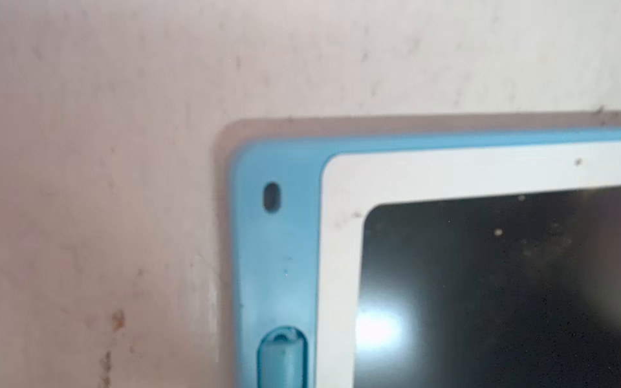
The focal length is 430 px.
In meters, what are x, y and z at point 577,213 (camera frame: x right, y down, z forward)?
(0.055, 0.005, 0.096)

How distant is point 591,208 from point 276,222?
0.068 metres

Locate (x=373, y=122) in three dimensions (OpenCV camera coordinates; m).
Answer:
(0.011, -0.011, 0.081)

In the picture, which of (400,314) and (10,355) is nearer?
(10,355)

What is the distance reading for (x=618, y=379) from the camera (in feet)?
0.371

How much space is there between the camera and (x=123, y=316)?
0.072 meters

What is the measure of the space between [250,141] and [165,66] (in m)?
0.017

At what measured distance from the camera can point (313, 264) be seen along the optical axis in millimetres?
78

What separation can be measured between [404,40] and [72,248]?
0.065 metres

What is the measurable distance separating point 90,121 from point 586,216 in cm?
9.7

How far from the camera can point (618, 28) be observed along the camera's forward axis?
0.310ft

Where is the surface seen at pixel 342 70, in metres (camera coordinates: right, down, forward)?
(0.005, -0.019, 0.077)

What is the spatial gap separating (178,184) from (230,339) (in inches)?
1.17

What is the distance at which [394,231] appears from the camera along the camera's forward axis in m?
0.083

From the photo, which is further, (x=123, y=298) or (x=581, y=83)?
(x=581, y=83)

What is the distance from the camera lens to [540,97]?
0.092 m

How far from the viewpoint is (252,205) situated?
0.073 meters

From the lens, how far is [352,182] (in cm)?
7.8

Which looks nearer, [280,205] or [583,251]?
[280,205]

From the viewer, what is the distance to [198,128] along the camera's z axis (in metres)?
0.071

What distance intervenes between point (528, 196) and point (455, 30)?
33 millimetres
